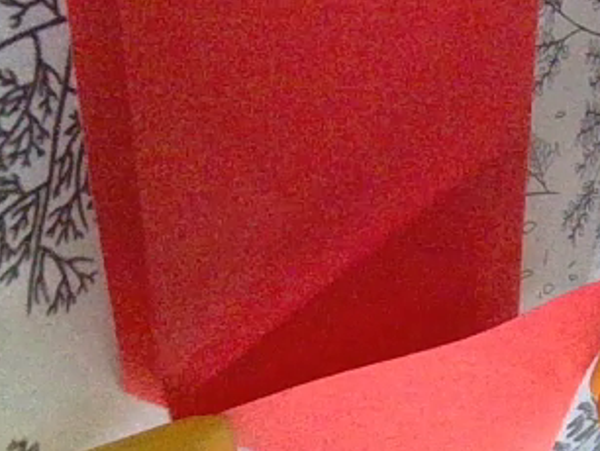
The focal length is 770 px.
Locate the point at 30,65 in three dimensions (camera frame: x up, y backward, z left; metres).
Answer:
(0.017, -0.085, 0.029)

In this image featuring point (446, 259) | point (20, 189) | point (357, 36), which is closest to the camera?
point (20, 189)

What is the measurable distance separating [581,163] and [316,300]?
0.10 meters

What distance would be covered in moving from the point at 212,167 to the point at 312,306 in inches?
1.21

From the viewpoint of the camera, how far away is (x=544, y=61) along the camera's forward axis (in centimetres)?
16.1

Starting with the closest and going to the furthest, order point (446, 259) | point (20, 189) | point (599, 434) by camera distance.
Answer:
point (20, 189), point (446, 259), point (599, 434)

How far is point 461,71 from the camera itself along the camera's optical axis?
13.4 centimetres

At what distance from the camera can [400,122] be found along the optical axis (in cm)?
12.5

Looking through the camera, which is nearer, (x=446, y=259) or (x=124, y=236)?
(x=124, y=236)

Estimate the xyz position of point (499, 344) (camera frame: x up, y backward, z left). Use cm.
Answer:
(-2.4, -15.5, -4.1)

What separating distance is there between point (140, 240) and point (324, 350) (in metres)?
0.04

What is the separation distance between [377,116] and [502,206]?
47 millimetres

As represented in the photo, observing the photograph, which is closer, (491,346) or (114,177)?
(114,177)

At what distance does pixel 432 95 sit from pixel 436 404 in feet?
0.20

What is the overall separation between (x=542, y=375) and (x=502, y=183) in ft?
0.15

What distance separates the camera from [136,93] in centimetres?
9.2

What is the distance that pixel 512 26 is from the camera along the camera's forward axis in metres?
0.14

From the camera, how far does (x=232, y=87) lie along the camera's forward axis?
0.328ft

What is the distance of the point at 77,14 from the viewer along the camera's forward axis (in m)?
0.09

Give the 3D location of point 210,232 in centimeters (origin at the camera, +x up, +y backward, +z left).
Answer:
(-0.1, -10.3, 1.1)

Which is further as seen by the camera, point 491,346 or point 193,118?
point 491,346

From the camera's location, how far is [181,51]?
9.4 cm

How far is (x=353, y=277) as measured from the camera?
0.12m
